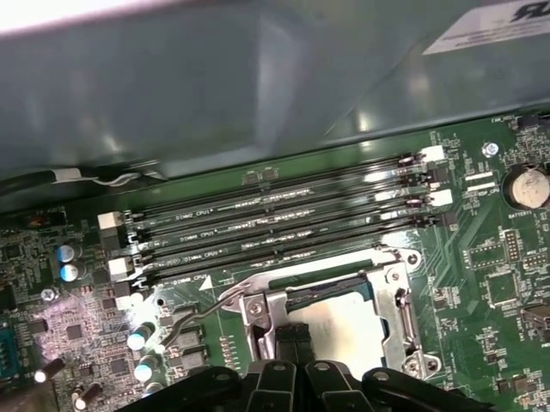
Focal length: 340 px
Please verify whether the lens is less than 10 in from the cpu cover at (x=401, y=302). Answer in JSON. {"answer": true}
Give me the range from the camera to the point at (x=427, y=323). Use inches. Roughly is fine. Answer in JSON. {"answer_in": 7}
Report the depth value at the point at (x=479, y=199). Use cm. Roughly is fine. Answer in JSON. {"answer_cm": 17}
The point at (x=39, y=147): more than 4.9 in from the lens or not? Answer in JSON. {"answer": false}
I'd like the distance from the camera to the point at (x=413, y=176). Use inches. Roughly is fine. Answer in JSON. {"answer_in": 6}
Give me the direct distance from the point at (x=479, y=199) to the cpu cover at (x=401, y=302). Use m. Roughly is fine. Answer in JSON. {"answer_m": 0.07}
